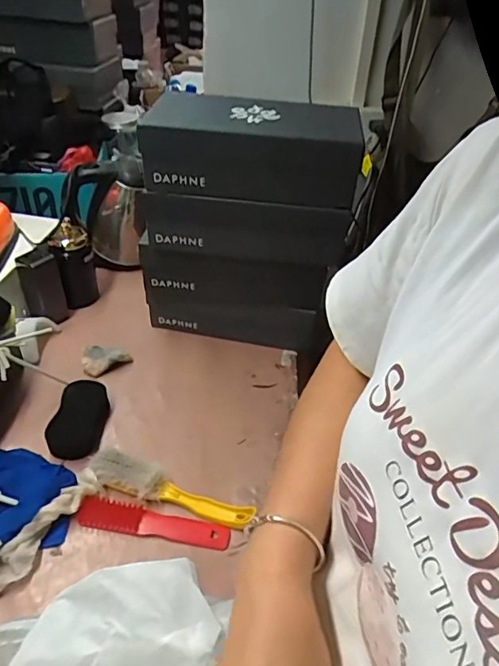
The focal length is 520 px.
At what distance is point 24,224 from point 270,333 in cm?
51.7

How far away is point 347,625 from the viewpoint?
1.032 feet

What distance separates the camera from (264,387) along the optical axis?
0.851 m

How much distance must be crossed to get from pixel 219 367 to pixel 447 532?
2.183 feet

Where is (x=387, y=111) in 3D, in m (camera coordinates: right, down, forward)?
(0.250, -0.402, 0.951)

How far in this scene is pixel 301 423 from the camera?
405mm

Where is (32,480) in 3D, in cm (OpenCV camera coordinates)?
(-27.7, 18.9, 67.1)

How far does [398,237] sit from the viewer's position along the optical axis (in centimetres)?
34.3

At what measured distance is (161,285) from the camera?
0.869 metres

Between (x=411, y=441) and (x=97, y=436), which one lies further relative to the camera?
(x=97, y=436)

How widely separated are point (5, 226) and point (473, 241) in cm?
89.2

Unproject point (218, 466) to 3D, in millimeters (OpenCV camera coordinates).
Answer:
(-43, 184, 723)

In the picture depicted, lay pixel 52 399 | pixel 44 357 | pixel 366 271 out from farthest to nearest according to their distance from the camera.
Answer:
pixel 44 357 → pixel 52 399 → pixel 366 271

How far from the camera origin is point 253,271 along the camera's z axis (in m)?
0.814

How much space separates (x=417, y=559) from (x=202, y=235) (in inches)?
24.07

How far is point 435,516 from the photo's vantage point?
241 millimetres

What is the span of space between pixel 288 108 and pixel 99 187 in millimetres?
418

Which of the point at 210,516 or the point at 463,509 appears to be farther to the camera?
the point at 210,516

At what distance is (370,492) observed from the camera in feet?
0.914

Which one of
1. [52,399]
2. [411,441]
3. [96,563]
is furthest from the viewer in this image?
[52,399]

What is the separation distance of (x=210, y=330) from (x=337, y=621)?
2.089 ft

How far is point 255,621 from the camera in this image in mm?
294

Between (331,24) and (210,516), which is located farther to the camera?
(331,24)
